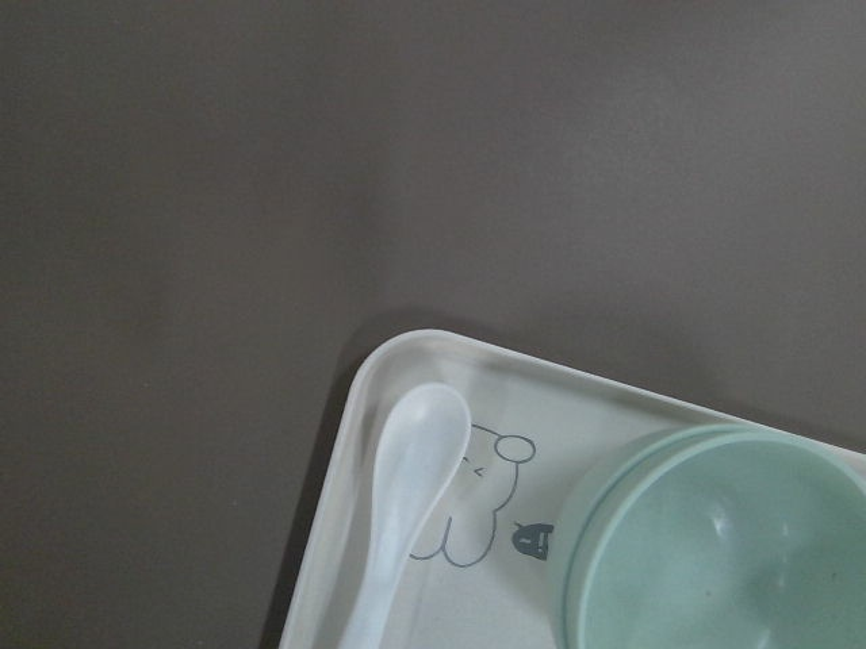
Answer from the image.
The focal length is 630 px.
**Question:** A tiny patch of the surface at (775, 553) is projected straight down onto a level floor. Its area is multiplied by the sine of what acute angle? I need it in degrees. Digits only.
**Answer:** 43

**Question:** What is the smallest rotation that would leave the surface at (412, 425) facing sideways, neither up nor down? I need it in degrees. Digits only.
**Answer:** 67

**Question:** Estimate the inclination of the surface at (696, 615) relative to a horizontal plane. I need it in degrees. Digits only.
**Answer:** 10

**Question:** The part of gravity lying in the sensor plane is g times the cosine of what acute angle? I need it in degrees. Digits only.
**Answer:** 78

